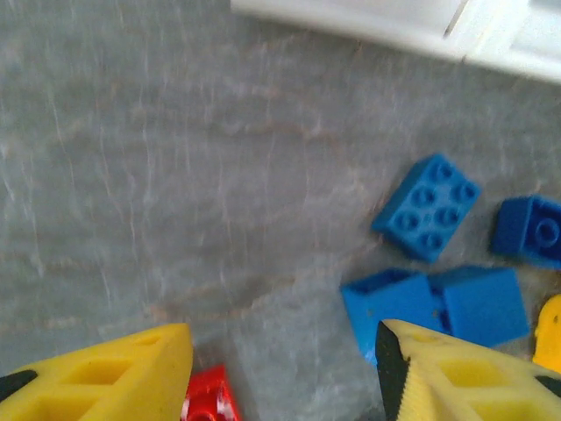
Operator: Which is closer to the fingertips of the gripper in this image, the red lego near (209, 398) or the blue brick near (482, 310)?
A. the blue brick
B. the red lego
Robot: B.
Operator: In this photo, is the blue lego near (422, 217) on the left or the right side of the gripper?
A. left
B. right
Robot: B.
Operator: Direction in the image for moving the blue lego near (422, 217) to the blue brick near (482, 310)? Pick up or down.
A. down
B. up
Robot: A.
